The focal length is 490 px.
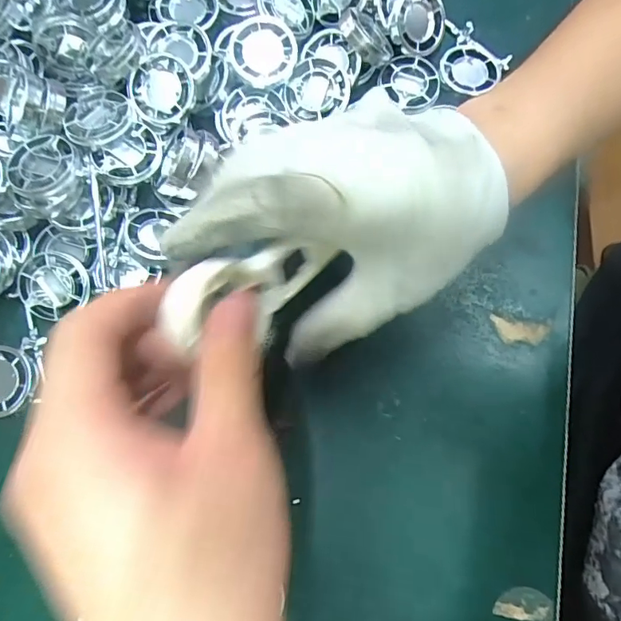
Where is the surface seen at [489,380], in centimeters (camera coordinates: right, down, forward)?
(10.4, 4.1, 28.5)

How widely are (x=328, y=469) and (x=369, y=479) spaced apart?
0.077ft

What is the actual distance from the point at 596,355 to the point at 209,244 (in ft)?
1.090

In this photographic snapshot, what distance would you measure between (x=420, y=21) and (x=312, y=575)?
0.336 meters

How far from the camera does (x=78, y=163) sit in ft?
0.870

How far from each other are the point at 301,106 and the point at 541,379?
0.213 metres

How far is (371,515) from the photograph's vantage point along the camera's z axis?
264mm

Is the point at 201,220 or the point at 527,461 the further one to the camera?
the point at 527,461

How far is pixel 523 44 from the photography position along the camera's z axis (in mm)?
336

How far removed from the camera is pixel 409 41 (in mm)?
314

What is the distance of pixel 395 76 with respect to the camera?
12.42 inches

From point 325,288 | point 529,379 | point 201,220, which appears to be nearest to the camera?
point 201,220

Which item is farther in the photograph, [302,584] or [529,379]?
[529,379]

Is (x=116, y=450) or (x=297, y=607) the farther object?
(x=297, y=607)

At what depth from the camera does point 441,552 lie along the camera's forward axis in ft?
0.853

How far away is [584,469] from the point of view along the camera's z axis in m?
0.353

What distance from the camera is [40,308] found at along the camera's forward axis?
0.890ft

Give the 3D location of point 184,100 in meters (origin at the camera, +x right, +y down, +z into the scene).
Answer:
(-0.075, -0.125, 0.290)

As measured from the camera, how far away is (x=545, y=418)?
0.914ft

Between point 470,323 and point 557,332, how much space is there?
51mm

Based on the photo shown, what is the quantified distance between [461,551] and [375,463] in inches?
2.47

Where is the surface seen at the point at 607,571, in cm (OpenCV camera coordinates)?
(15.8, 14.0, 26.3)

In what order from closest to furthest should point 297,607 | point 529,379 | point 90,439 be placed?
point 90,439
point 297,607
point 529,379
